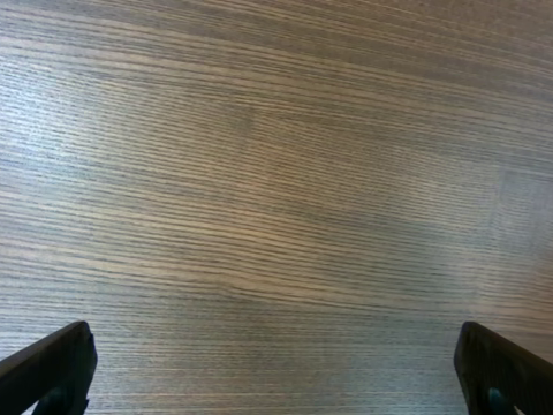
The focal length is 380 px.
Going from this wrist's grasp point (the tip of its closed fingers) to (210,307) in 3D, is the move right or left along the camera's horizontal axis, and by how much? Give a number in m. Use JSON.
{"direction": "left", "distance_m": 0.036}

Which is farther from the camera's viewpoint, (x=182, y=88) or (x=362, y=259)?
(x=362, y=259)

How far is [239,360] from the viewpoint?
20.9cm

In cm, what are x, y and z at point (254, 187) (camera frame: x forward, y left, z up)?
(20.0, 1.2, 1.1)

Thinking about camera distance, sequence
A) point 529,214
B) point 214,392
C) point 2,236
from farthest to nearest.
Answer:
1. point 529,214
2. point 214,392
3. point 2,236

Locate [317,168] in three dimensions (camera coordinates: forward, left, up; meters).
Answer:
(0.206, -0.022, 0.021)

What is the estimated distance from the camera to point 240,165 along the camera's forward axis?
0.197 m

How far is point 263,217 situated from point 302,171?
0.108ft

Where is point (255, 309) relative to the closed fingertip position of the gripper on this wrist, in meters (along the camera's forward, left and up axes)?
(0.113, 0.012, -0.023)

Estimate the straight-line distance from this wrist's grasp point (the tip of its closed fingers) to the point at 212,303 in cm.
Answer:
11.4

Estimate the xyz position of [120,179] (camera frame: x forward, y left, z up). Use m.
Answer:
(0.186, 0.078, 0.014)

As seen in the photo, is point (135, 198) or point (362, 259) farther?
point (362, 259)

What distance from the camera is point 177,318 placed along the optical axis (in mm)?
200

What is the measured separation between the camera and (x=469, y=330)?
0.090 meters

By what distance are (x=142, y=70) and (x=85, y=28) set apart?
31 mm

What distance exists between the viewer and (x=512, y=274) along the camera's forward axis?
0.793ft

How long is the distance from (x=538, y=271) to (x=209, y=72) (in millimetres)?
243

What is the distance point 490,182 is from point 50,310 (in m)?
0.259

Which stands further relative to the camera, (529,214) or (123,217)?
(529,214)

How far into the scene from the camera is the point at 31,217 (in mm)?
179

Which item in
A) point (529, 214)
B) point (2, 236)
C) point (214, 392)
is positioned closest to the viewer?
point (2, 236)

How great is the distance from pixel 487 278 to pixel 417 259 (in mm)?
54

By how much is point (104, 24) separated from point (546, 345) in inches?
13.13

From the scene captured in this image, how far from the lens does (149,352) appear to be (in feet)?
0.650

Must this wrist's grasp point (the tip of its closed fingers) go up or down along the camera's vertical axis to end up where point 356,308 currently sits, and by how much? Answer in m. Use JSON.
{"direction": "down", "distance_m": 0.026}

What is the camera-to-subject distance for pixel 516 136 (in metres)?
0.231

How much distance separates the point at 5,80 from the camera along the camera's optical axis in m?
0.171
